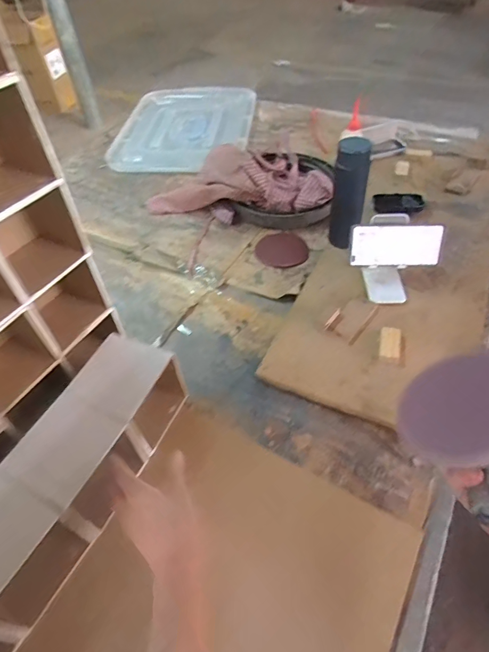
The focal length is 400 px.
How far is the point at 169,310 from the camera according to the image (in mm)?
796

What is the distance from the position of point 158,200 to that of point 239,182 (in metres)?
0.236

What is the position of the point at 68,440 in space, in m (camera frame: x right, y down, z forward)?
(-0.212, 0.138, 0.485)

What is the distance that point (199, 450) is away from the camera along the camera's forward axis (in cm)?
60.9

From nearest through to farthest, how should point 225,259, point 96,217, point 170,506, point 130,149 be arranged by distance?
point 170,506 < point 225,259 < point 96,217 < point 130,149

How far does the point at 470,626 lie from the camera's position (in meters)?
0.956

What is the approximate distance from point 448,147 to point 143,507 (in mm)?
1228

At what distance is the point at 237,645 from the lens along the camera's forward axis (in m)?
0.534

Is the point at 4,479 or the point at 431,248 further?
the point at 431,248

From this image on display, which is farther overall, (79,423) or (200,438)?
(200,438)

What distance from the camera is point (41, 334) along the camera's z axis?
54.4cm

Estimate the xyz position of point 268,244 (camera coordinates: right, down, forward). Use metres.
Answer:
(0.054, -0.182, 0.903)

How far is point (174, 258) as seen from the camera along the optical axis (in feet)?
2.886

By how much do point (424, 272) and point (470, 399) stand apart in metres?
0.377

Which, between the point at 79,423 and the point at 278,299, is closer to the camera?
the point at 79,423

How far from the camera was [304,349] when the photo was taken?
26.72 inches

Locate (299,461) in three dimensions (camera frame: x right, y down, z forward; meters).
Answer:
(0.078, 0.194, 0.577)

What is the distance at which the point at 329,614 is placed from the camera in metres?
0.555

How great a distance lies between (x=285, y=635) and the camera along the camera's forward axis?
0.546 metres

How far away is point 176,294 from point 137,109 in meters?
0.969

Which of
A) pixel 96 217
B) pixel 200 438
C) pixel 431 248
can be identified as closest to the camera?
pixel 200 438

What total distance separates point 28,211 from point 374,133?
905 mm

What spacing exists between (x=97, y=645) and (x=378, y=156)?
3.847 ft
